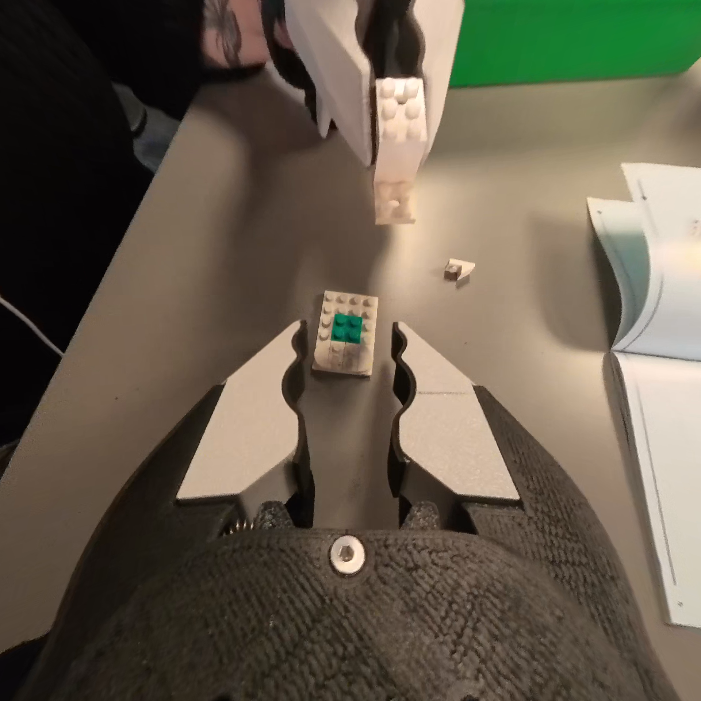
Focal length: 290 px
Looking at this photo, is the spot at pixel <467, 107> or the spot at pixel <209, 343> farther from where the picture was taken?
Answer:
the spot at pixel <467, 107>
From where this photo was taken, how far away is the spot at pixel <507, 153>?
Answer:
228 mm
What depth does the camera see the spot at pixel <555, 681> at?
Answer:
38 mm
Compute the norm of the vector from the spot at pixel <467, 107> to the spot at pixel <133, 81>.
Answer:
288 mm
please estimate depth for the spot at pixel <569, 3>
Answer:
206 mm
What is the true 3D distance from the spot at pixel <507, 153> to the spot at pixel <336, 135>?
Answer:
133 mm
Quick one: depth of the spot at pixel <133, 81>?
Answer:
256 mm
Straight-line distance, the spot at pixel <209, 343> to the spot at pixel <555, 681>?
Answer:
169 mm
